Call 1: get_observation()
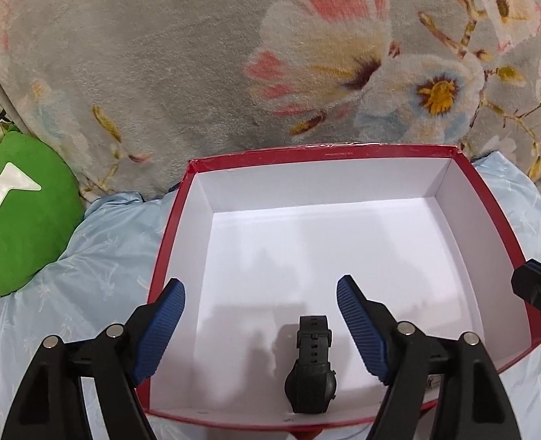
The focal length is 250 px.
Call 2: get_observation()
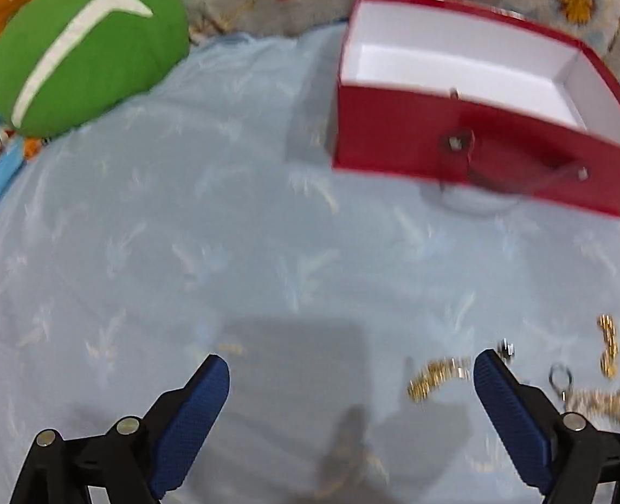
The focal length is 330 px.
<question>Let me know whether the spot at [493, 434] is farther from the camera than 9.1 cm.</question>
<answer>Yep</answer>
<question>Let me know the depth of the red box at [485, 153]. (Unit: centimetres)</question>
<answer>23.8</answer>
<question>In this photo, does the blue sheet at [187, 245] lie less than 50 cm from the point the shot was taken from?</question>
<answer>Yep</answer>
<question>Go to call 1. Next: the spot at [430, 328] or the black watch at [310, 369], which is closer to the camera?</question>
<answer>black watch at [310, 369]</answer>
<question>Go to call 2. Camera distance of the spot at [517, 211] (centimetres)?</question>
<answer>25.5</answer>
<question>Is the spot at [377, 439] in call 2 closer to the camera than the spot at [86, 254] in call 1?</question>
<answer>Yep</answer>
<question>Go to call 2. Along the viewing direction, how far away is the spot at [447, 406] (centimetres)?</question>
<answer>16.8</answer>
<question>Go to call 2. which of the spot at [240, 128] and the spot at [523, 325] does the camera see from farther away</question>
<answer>spot at [240, 128]</answer>
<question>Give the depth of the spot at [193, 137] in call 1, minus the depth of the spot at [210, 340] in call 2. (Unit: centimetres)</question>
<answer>12.7</answer>
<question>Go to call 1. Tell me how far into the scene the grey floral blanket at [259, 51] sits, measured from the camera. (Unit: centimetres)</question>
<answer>22.8</answer>
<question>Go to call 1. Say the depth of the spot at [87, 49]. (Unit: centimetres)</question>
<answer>19.1</answer>
